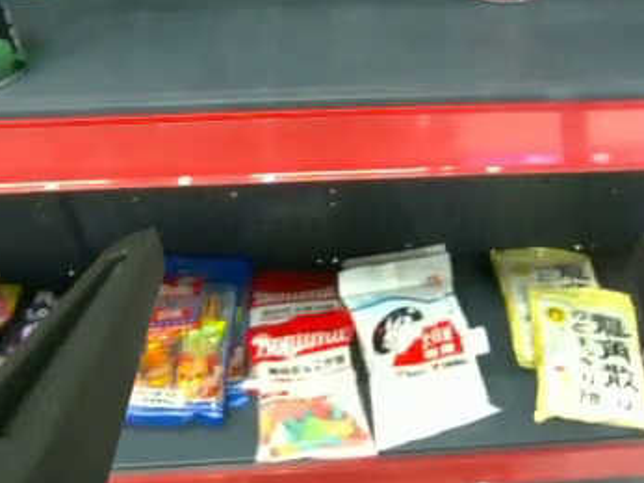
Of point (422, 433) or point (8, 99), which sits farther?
point (422, 433)

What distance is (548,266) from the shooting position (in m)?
0.801

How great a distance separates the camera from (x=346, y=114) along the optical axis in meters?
0.346

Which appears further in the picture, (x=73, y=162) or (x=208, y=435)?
(x=208, y=435)

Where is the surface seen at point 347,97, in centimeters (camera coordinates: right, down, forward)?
(1.5, -8.1, 35.0)

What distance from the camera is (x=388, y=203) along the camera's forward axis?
78.1cm

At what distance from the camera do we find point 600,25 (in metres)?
0.418

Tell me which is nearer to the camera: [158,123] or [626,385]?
[158,123]

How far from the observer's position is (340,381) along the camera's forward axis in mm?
660

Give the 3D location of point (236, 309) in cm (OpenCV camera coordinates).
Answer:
(-10.5, 8.5, 75.0)

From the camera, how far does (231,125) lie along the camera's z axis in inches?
13.66

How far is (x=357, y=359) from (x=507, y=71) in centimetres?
41.5

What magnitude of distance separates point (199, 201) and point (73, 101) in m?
0.416

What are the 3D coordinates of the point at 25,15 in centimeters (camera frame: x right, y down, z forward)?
(-21.7, -16.5, 46.7)

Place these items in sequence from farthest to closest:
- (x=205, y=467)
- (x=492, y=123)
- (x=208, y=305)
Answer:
(x=208, y=305), (x=205, y=467), (x=492, y=123)

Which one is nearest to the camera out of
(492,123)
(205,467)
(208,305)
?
(492,123)

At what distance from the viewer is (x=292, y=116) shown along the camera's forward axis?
1.139 feet

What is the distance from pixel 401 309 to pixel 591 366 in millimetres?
226

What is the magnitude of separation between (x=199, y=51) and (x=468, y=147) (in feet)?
0.612

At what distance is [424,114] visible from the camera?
0.345 m

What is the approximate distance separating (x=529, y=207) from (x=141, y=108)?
1.898 ft

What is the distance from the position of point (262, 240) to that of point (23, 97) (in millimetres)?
466

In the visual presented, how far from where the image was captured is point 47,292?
2.629 feet
